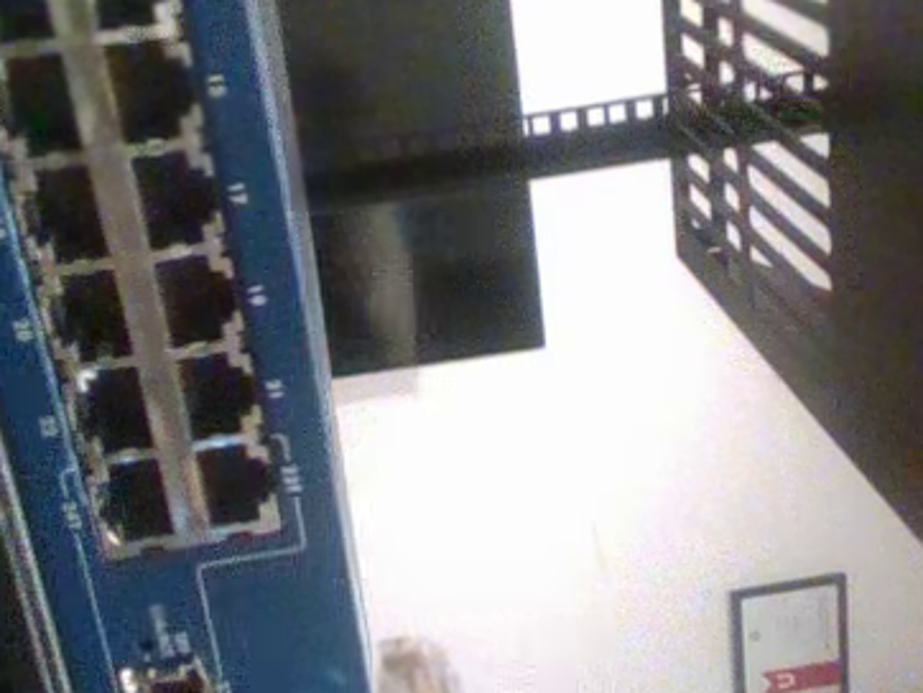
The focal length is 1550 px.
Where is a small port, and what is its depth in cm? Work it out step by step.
Location: (218, 388)
Edges: (212, 355), (228, 434)
Size in pixels = sqrt((228 - 212)^2 + (434 - 355)^2) = 81 px
True size: about 1.2 cm
Depth = focal length * true size / size in pixels = 1550 * 1.2 / 81 = 23.0 cm
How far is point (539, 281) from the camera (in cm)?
280.4
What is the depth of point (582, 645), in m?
3.07
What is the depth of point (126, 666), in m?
0.24
